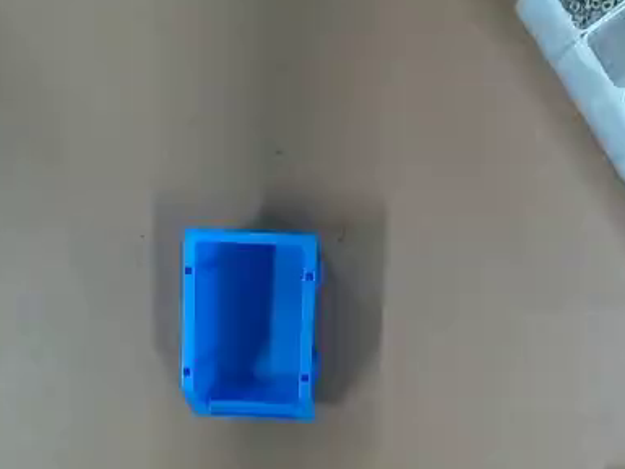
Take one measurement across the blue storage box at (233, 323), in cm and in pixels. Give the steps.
Real span ~ 11.1 cm
Edges: (184, 322), (314, 327)
Span in the image = sqrt((314 - 184)**2 + (327 - 322)**2) = 130 px
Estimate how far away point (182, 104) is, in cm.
59.2
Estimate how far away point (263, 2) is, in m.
0.580
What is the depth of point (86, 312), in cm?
61.6
